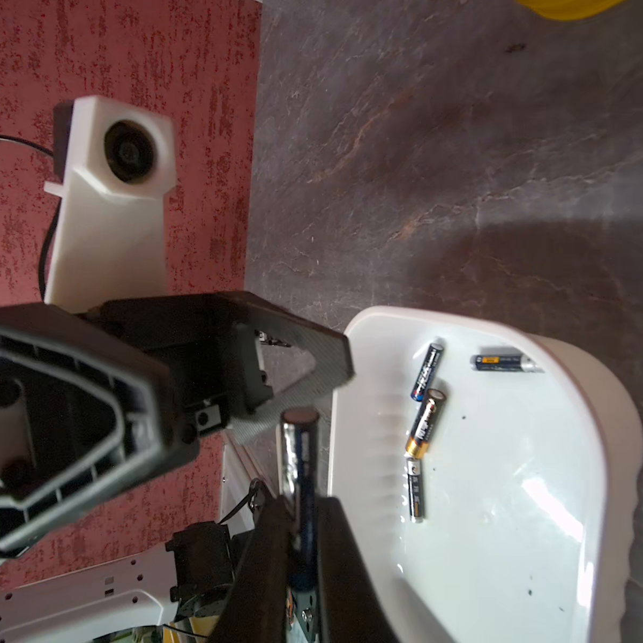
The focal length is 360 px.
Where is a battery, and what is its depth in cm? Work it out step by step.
Pixel: (425, 376)
Opposite edges: (415, 400), (438, 344)
Size in the image = √((438 − 415)² + (400 − 344)²) = 61 px
Real size ≈ 4.3 cm
Depth = focal length × real size / size in the image = 360 × 4.3 / 61 = 25.4 cm
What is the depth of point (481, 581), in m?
0.229
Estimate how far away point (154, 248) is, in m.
0.158
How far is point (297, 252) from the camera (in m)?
0.460
